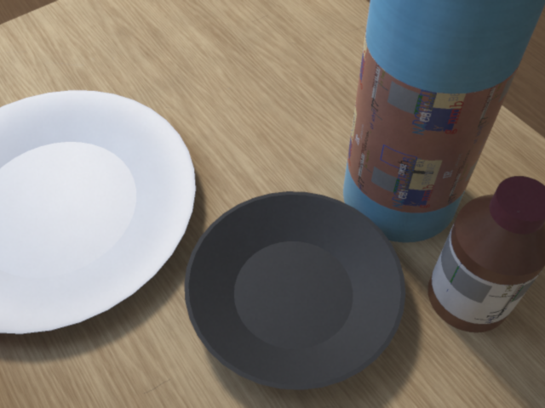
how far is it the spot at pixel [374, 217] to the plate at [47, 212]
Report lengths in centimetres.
The segment joining the spot at pixel [374, 217] and the plate at [47, 212] has a length of 25.1 centimeters.
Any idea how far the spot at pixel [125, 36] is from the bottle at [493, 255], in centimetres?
distance from the spot at pixel [125, 36] to the bottle at [493, 255] is roughly 41.1 centimeters
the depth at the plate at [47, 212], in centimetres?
From where the picture was taken, the plate at [47, 212] is about 46.8 centimeters away.
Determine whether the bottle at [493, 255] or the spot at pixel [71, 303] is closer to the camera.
Between the bottle at [493, 255] and the spot at pixel [71, 303], the one more in the foreground is the bottle at [493, 255].
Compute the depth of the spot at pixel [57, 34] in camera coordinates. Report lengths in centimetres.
The photo places the spot at pixel [57, 34] at a depth of 59.4 centimeters.
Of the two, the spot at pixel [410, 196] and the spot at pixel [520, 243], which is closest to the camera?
Between the spot at pixel [520, 243] and the spot at pixel [410, 196], the nearer to the camera turns out to be the spot at pixel [520, 243].
